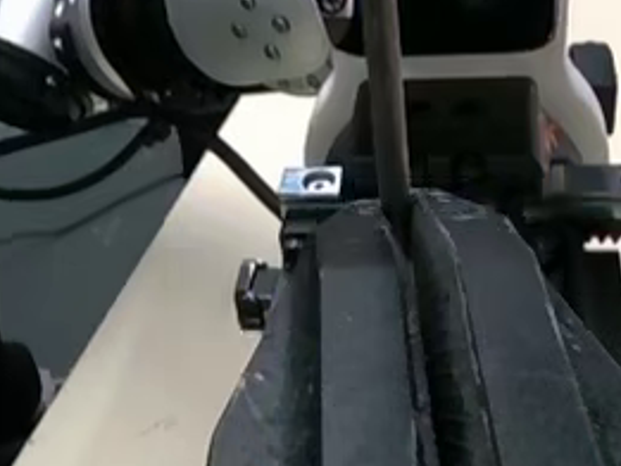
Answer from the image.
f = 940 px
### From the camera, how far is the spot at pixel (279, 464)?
approx. 2.5 in

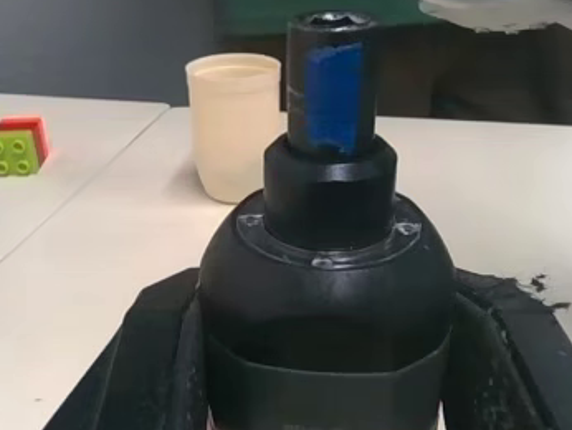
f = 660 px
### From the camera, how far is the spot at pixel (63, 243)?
approx. 15.7 in

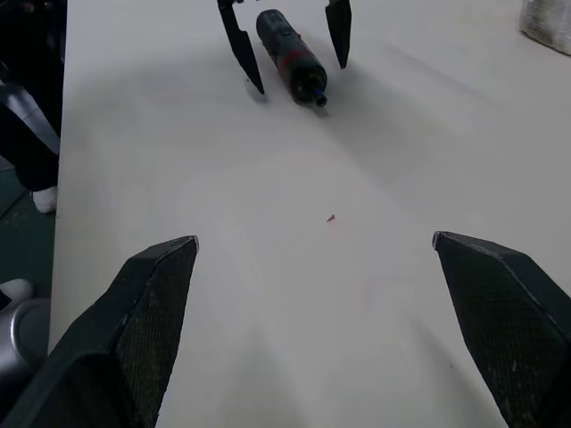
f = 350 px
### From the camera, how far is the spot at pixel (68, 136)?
approx. 11.4 in

